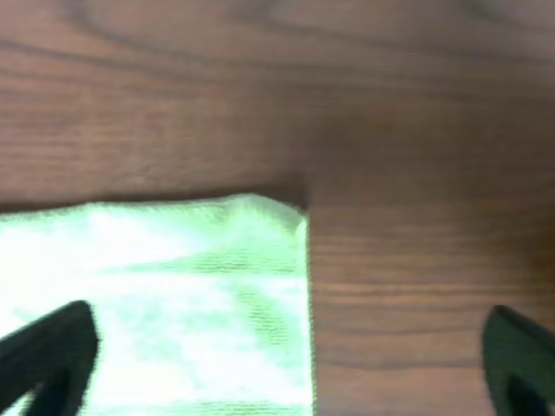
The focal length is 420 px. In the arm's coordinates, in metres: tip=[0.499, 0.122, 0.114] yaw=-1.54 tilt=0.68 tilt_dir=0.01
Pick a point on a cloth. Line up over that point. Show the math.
Cloth: at (188, 269)
Spot straight below the gripper: (280, 311)
Gap right in the picture: about -0.048 m
Gap up in the picture: about 0.020 m
Picture right, in the arm's axes = (cos(yaw), sin(yaw)) = (cos(-1.54), sin(-1.54)) = (0.031, -1.000)
Picture up, in the arm's axes = (-sin(yaw), cos(yaw)) = (1.000, 0.031)
Move = gap right * picture right + gap up * picture up = -0.048 * (0.031, -1.000) + 0.020 * (1.000, 0.031) = (0.019, 0.049) m
Goal = tip + move = (0.499, 0.122) + (0.019, 0.049) = (0.518, 0.171) m
Distance to move = sqrt(0.019^2 + 0.049^2) = 0.053 m
Lined up already (within 0.02 m)? 0.053 >= 0.02, so no
